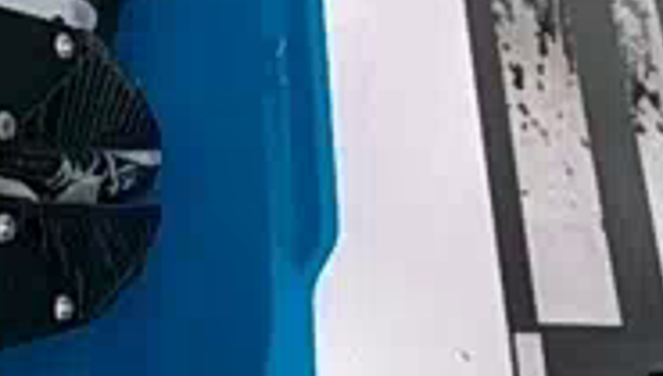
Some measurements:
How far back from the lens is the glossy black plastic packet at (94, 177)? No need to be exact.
I'd say 18 centimeters.

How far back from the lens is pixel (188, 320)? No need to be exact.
I'd say 19 centimeters.

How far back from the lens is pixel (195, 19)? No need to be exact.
I'd say 21 centimeters.

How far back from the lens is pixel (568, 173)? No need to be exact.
I'd say 200 centimeters.

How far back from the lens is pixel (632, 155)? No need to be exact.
I'd say 230 centimeters.

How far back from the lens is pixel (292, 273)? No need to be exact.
I'd say 19 centimeters.

